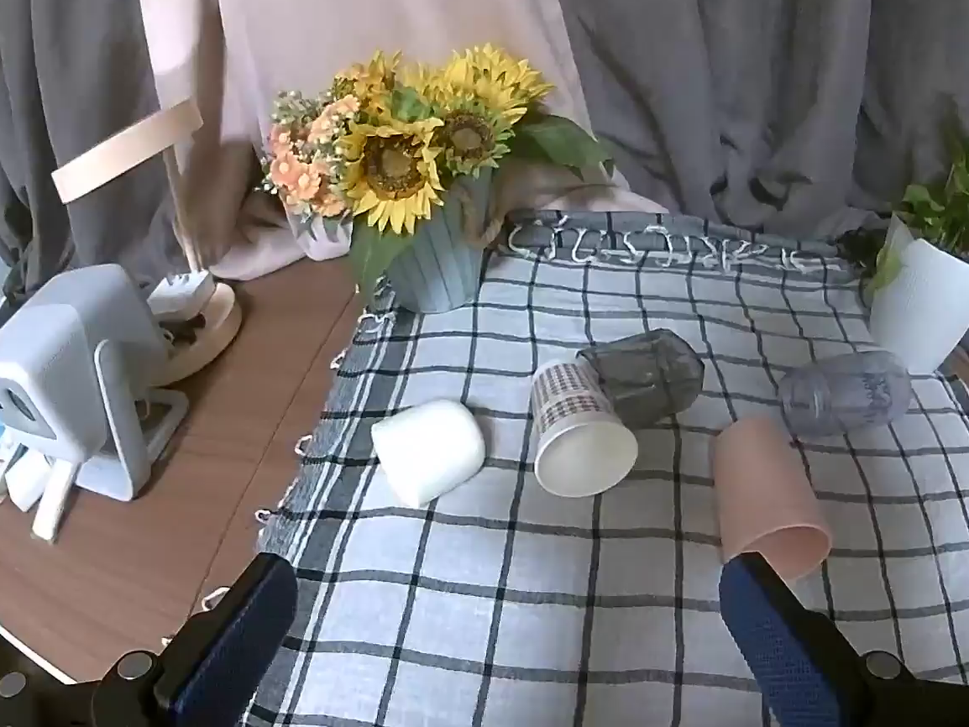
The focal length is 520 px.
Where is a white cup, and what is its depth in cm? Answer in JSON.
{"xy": [586, 448], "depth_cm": 36.0}
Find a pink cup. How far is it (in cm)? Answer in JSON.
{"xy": [763, 494], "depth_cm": 30.0}
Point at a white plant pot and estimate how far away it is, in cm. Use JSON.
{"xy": [931, 300], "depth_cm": 39.3}
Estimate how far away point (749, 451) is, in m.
0.335
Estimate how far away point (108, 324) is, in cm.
34.2
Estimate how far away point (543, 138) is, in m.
0.473
